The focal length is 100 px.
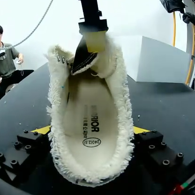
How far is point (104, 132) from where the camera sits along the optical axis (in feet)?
0.334

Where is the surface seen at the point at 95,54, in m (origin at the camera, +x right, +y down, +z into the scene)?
(-0.002, -0.044, 0.095)

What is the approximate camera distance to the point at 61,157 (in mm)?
66

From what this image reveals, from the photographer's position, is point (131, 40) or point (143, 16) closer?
point (131, 40)

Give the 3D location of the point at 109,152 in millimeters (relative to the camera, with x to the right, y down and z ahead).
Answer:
(12, 53, 85)

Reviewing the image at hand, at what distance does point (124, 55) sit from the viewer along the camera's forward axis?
0.346 meters

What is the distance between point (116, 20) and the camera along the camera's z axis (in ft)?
3.637

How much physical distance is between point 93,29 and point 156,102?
0.643 feet

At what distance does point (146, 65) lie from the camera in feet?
0.863

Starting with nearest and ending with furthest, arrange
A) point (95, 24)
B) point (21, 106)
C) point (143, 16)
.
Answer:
point (95, 24), point (21, 106), point (143, 16)

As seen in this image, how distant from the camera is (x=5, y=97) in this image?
17.4cm

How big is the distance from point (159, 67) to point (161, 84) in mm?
56

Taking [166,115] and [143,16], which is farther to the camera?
[143,16]

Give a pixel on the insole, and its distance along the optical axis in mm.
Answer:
(89, 116), 113 mm

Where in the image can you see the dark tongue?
(81, 60)

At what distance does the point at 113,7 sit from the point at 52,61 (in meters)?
1.582

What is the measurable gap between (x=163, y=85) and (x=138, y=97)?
160 millimetres

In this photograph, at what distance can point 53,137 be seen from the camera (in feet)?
0.241

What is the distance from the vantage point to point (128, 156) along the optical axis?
6.9cm
